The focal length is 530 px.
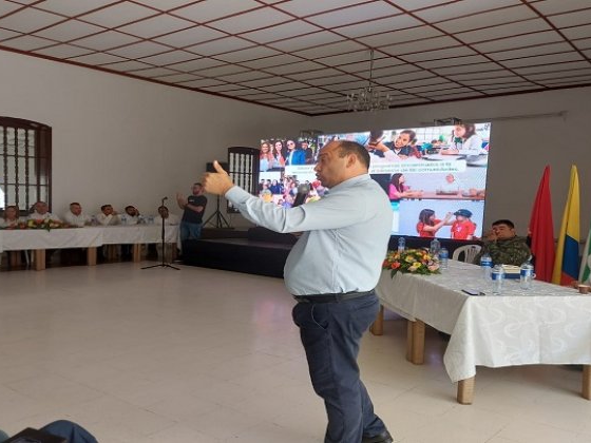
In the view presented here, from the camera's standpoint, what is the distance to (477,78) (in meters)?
8.69

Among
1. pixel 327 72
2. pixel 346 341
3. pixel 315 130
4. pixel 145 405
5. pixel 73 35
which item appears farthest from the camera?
pixel 315 130

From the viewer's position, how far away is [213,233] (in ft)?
31.5

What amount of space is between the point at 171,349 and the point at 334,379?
219 centimetres

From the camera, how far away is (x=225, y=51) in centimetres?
754

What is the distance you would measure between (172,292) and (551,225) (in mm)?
4411

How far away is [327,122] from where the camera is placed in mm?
12445

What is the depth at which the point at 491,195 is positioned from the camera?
9.99m

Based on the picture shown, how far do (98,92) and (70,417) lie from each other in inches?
292

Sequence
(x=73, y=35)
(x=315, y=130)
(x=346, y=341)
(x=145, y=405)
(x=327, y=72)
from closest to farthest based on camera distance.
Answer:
(x=346, y=341), (x=145, y=405), (x=73, y=35), (x=327, y=72), (x=315, y=130)

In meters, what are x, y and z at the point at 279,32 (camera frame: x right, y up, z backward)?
(-0.20, 2.36, -6.60)

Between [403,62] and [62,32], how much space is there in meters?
4.73

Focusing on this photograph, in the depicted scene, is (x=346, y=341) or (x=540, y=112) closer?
(x=346, y=341)

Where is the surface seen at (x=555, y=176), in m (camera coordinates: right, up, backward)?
(4.55, 0.78, -9.27)

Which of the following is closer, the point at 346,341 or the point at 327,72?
the point at 346,341

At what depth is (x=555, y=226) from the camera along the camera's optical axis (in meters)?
9.18

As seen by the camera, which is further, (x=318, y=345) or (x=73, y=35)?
(x=73, y=35)

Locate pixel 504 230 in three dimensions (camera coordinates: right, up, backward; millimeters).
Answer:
(1791, -77, -4530)

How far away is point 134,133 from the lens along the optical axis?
978 cm

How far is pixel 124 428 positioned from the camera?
2.72 m

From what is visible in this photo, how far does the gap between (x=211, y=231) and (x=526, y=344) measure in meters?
7.09

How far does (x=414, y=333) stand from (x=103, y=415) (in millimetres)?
2210

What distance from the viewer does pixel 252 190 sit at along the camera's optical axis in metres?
12.2
